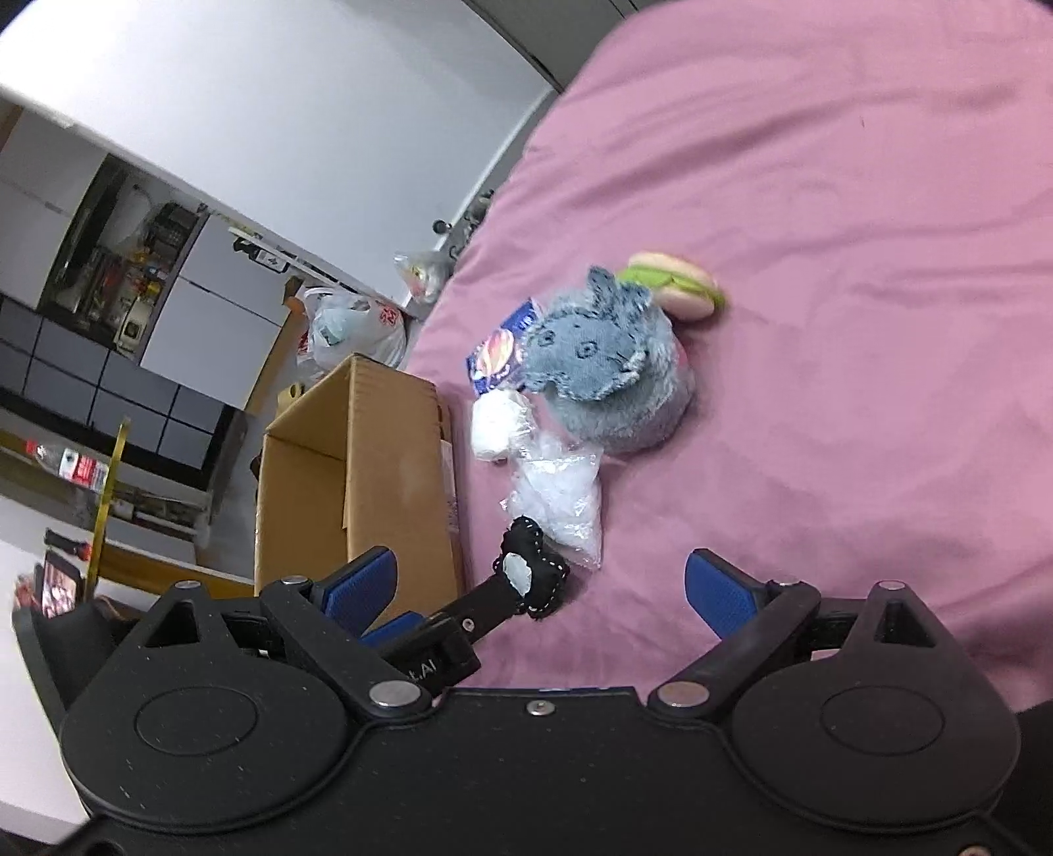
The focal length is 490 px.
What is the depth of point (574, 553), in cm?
25.1
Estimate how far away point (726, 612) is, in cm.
10.6
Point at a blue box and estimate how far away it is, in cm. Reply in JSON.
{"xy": [495, 363], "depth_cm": 32.7}
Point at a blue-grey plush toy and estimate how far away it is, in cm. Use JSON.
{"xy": [601, 357], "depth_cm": 20.2}
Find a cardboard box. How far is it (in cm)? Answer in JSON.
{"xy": [353, 477], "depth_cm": 27.7}
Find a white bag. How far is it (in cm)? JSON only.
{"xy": [349, 322], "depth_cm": 122.0}
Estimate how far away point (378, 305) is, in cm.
129.9
